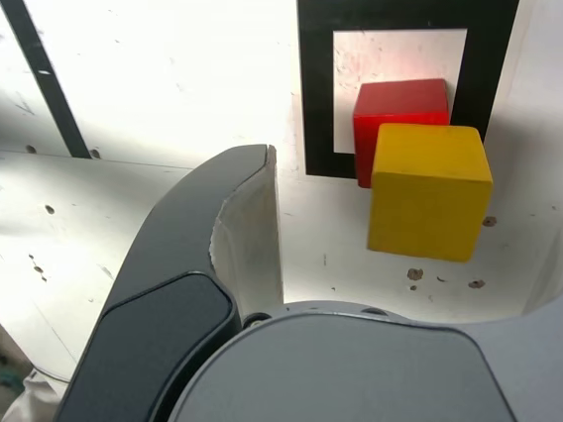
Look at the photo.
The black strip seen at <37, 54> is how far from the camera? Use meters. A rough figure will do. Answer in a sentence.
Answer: The distance from the camera to the black strip seen at <37, 54> is 0.25 m.
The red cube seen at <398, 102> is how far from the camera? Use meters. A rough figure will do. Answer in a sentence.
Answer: The distance from the camera to the red cube seen at <398, 102> is 0.18 m.
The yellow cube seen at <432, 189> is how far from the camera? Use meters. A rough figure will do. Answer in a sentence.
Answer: The distance from the camera to the yellow cube seen at <432, 189> is 0.14 m.
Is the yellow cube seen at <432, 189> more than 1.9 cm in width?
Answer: yes
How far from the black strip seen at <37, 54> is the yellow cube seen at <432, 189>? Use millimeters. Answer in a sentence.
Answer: Taking depth into account, the yellow cube seen at <432, 189> and the black strip seen at <37, 54> are 259 mm apart.
